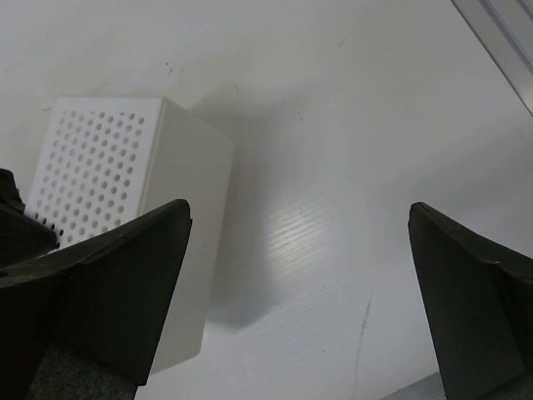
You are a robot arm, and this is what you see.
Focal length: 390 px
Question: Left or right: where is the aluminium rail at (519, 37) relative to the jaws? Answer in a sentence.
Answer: Compared with the jaws, the aluminium rail at (519, 37) is off to the right.

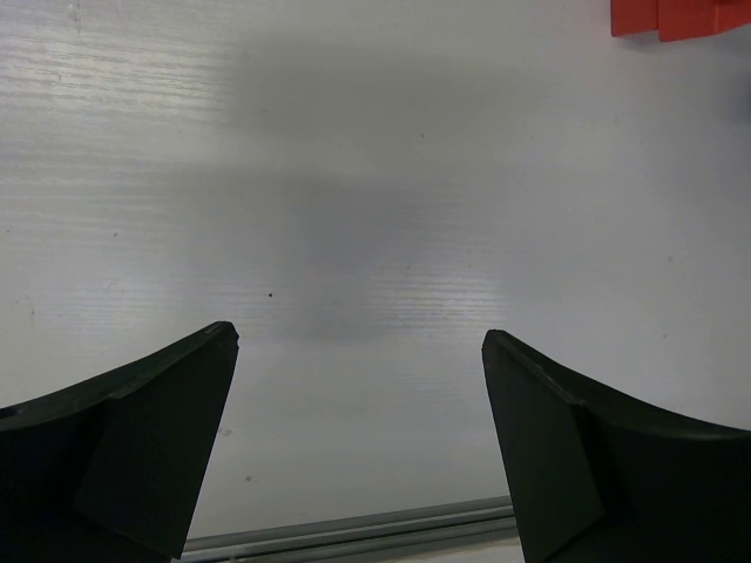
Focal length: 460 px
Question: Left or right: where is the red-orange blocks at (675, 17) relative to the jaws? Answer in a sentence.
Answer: Compared with the jaws, the red-orange blocks at (675, 17) is off to the right.

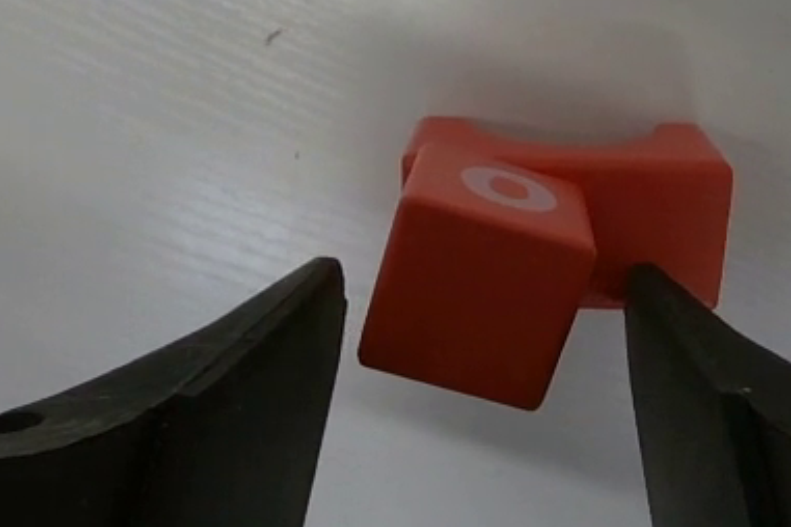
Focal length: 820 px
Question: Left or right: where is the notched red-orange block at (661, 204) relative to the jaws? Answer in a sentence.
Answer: Compared with the jaws, the notched red-orange block at (661, 204) is off to the right.

